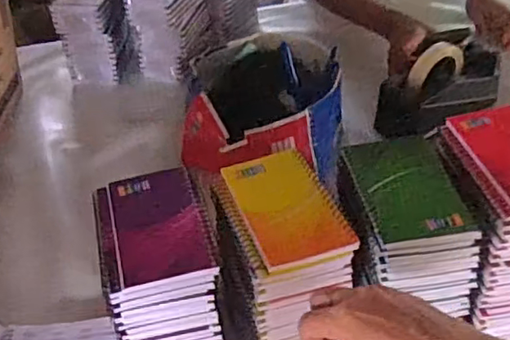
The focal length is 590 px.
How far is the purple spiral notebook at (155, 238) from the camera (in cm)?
53.4
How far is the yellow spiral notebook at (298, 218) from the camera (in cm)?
53.8
